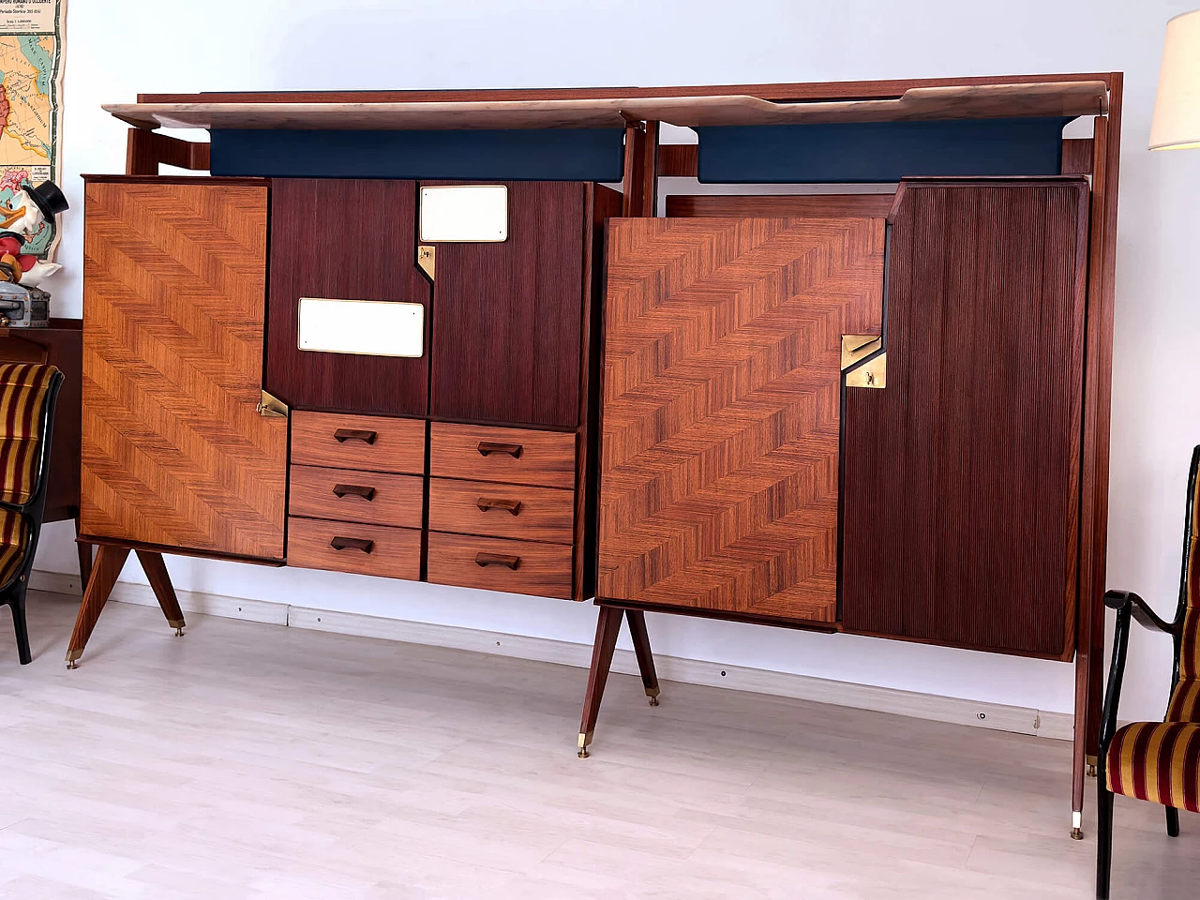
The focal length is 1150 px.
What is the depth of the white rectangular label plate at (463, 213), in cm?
292.4
